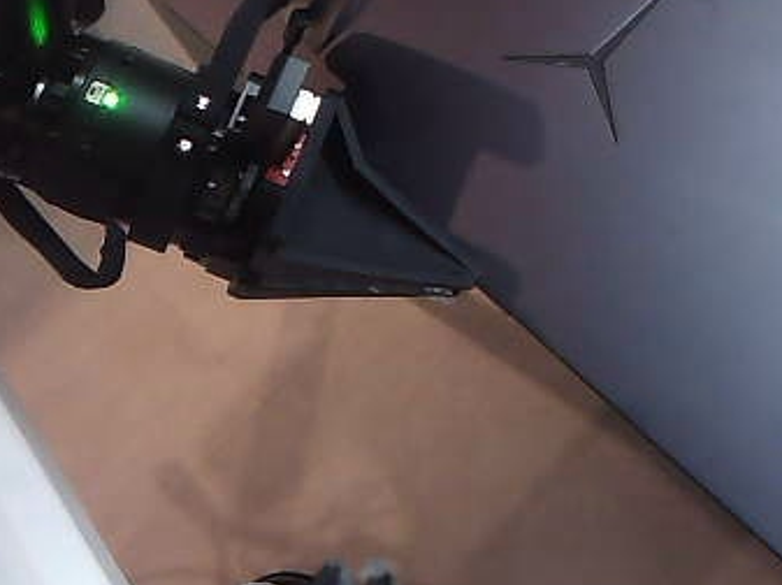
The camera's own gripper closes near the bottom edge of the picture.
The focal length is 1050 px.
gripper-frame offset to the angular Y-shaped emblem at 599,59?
Right by 6.1 centimetres, down by 9.8 centimetres, forward by 30.5 centimetres
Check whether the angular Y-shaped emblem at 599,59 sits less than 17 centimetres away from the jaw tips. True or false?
False
